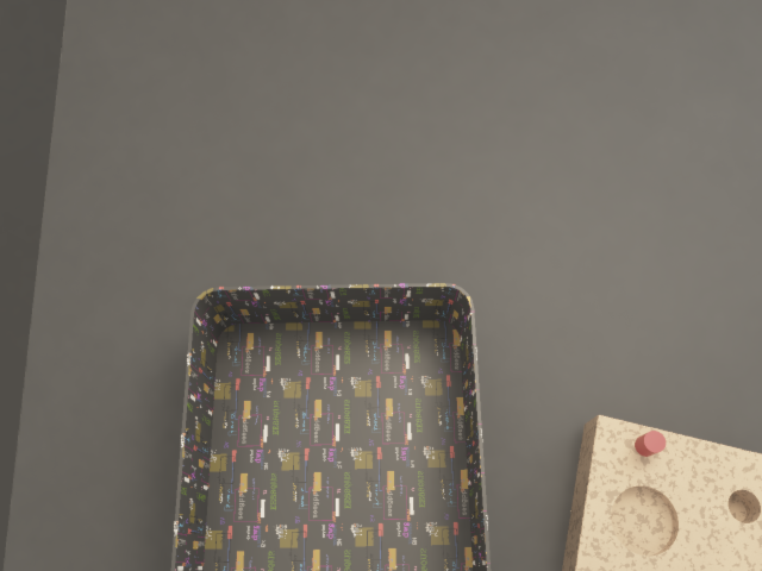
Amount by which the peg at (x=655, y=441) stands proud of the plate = 1.9 cm
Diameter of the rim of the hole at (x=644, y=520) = 4.4 cm
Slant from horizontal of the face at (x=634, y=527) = 0 deg
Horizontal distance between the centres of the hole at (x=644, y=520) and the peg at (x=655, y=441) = 4.9 cm
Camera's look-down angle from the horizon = 70 deg
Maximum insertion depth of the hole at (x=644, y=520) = 1.2 cm
